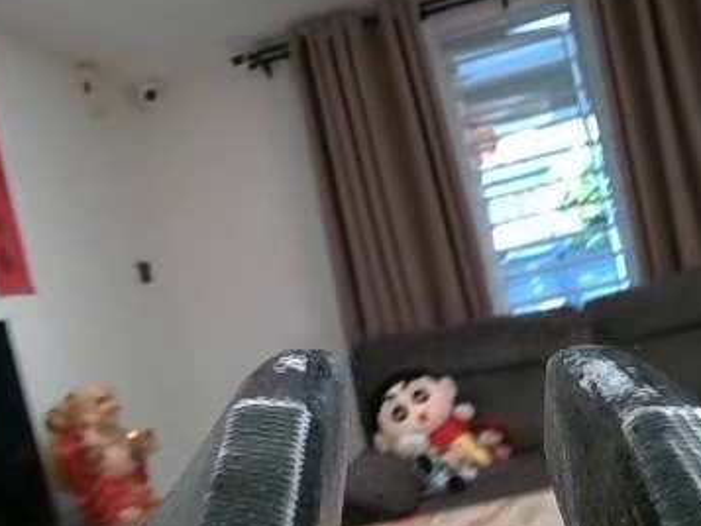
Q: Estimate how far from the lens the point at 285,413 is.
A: 7.0 centimeters
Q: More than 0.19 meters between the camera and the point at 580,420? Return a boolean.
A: false
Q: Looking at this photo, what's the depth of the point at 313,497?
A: 6.4 centimeters
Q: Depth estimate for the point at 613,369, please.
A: 8.2 centimeters
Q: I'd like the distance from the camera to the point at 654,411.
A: 7.1 centimeters
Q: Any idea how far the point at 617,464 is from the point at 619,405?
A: 0.6 centimeters
